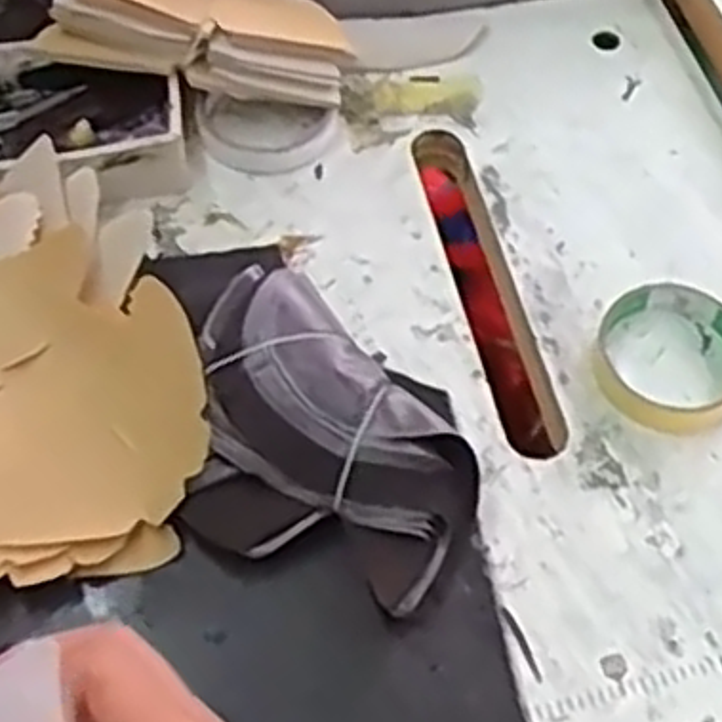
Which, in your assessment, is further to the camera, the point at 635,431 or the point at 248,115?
the point at 248,115

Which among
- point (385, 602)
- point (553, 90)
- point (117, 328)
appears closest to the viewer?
point (385, 602)

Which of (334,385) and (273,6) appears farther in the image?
(273,6)

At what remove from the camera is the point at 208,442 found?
1.795 feet

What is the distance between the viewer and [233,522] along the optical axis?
0.538m

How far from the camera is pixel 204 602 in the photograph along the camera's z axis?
539 mm

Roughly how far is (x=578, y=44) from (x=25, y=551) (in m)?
0.484

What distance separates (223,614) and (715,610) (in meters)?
0.232

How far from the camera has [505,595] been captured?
55.5 cm

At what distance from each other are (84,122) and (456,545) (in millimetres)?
343

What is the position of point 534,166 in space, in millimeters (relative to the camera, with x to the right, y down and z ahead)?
(108, -121, 702)

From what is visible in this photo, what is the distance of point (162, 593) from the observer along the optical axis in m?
0.539

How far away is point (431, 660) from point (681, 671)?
0.117 meters

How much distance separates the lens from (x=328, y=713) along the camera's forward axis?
0.518 m

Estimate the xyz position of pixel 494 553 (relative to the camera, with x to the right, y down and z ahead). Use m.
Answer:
(0.065, 0.093, 0.563)

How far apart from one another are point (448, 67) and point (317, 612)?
1.260 feet

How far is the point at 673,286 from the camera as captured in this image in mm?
638

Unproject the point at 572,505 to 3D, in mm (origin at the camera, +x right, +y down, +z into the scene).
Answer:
(107, 73, 580)

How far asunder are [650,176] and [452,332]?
17.2 cm

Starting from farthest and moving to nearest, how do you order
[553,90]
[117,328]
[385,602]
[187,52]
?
[553,90], [187,52], [117,328], [385,602]

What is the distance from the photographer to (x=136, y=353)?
0.581m

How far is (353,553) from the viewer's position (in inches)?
21.27

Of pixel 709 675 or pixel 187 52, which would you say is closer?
pixel 709 675
